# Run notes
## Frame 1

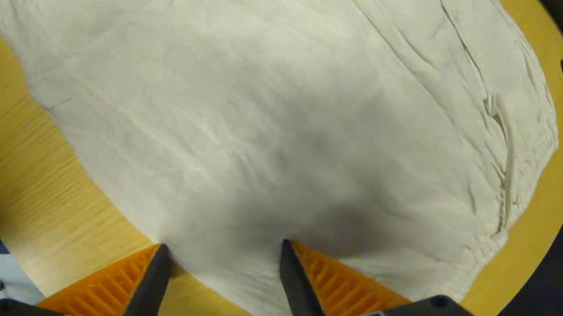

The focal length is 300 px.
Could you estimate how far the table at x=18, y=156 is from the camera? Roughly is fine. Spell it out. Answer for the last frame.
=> Four inches.
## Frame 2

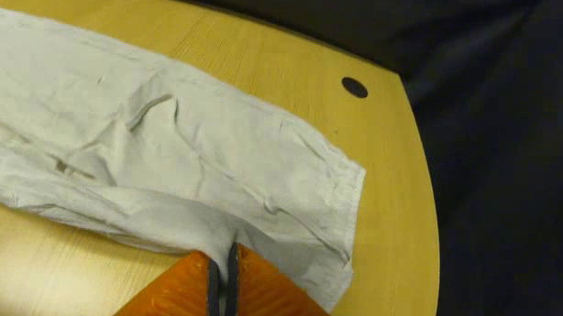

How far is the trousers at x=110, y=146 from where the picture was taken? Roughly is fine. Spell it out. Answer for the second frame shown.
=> Ten inches.
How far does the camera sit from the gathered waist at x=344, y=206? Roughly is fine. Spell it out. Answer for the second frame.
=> Thirteen inches.
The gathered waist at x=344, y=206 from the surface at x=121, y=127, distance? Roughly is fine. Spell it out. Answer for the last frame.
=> Ten inches.
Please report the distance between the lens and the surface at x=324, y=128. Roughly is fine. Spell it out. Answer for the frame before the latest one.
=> Six inches.
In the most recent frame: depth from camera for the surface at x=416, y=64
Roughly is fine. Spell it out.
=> Twenty-four inches.
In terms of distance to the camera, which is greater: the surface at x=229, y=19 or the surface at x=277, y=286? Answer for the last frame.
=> The surface at x=229, y=19.
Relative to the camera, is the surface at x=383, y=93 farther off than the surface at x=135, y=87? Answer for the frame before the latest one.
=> Yes.
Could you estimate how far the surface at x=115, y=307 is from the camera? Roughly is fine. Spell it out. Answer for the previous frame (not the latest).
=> Three inches.
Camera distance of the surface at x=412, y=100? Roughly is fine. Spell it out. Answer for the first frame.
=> Six inches.
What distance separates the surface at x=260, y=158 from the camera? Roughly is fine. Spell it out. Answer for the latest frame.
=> Thirteen inches.
